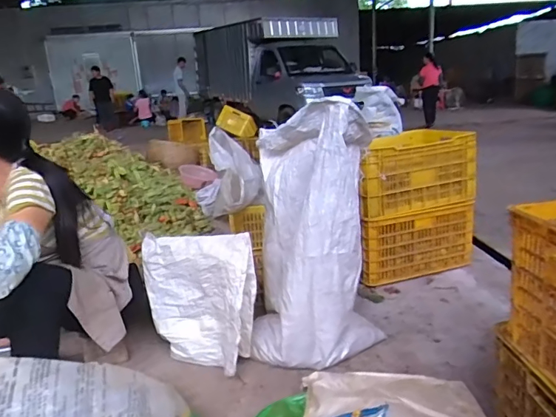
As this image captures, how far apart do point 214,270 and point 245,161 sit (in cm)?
97.1

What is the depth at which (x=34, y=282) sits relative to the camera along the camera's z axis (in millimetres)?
1234

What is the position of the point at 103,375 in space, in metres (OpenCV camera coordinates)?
(-0.395, 0.378, 1.002)

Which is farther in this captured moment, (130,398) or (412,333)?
(412,333)

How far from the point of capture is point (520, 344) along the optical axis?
98.2 cm

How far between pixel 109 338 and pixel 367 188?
1161 millimetres

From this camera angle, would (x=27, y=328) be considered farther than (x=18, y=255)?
Yes

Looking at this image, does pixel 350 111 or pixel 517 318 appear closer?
pixel 517 318

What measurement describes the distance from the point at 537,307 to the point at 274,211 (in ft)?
2.76

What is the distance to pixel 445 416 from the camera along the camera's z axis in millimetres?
1144

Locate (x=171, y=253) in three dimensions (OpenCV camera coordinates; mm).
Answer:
(-352, 149, 1473)

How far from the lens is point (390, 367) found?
56.59 inches

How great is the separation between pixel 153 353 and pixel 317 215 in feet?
2.58

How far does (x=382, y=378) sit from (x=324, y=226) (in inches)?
19.01

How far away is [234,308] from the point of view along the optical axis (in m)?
1.37

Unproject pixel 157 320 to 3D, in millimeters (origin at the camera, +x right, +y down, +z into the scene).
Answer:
(-417, 387, 1530)

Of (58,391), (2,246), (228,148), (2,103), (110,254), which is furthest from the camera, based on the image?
(228,148)

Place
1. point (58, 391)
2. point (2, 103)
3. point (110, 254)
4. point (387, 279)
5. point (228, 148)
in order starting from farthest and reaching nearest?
point (228, 148)
point (387, 279)
point (110, 254)
point (2, 103)
point (58, 391)

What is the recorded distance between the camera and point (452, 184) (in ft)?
6.71

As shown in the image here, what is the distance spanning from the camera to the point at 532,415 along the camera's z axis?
37.75 inches

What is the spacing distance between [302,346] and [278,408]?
0.792 feet

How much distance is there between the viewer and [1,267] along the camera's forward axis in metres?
1.02

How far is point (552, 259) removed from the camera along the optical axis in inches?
33.05
